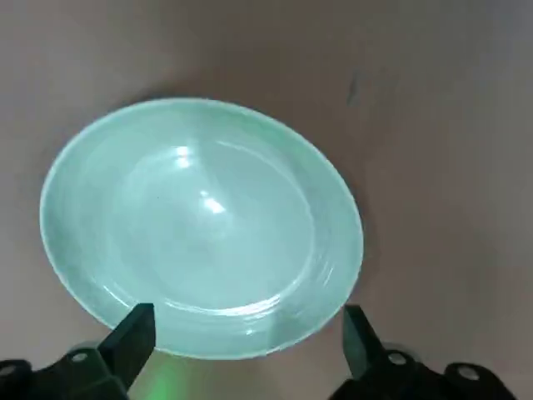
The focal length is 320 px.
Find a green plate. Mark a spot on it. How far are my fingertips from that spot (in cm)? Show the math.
Where the fingertips would meet: at (250, 309), depth ≈ 15.6 cm
Green plate: at (195, 207), depth ≈ 20.1 cm
Forward = object depth − fingertip depth = 20.1 − 15.6 = 4.5 cm
Right of the fingertips ≈ -3.7 cm
Down from the fingertips ≈ -4.9 cm
Total distance = √(forward² + right² + down²) = √(4.5² + (-3.7)² + (-4.9)²) = 7.6 cm
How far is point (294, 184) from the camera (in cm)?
19.0
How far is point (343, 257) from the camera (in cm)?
20.1
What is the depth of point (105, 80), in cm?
17.1
